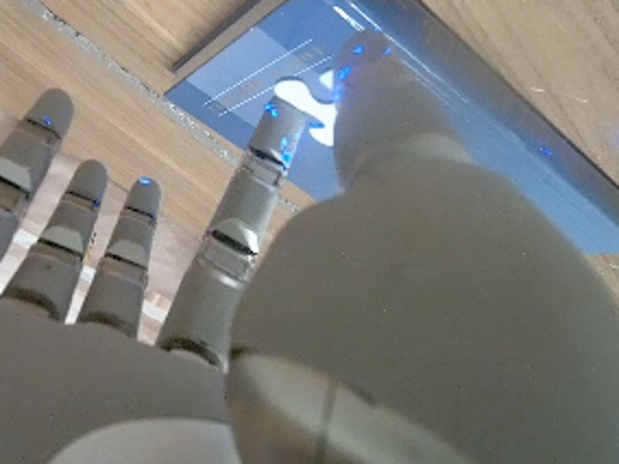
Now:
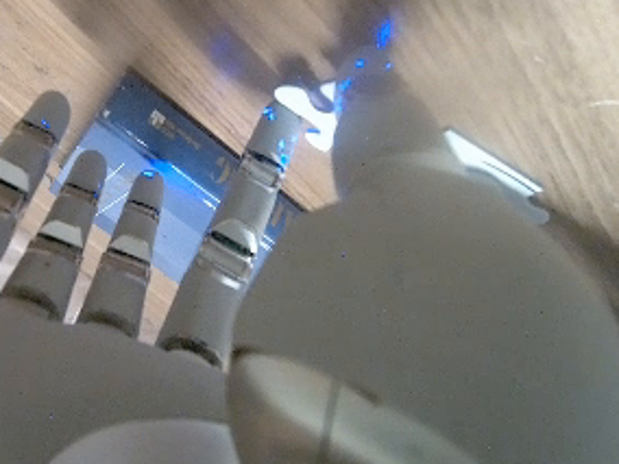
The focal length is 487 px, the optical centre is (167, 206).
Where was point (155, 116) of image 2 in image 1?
out of view
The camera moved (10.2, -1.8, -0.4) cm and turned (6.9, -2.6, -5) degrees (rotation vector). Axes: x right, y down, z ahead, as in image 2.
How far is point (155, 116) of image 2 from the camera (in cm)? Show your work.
Match in image 1: out of view, so can't triangulate
Estimated depth ≈ 20.6 cm
